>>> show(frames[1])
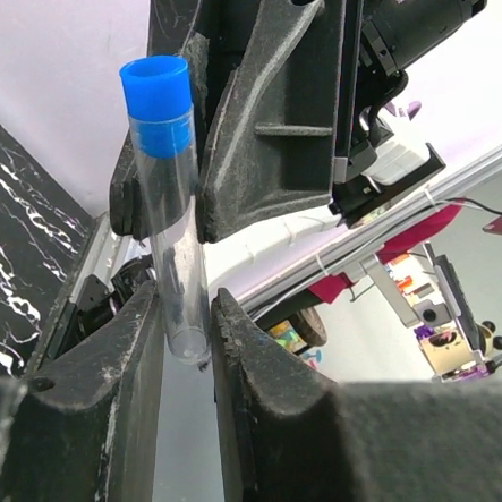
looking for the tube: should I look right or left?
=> left
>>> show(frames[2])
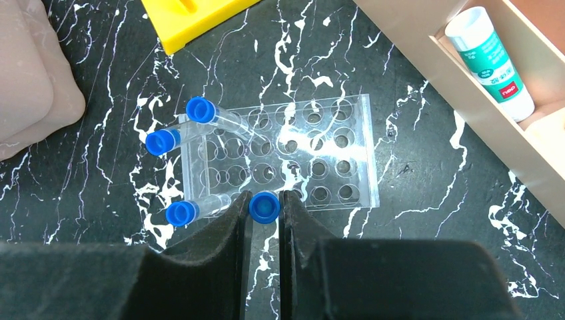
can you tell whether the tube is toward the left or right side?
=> left
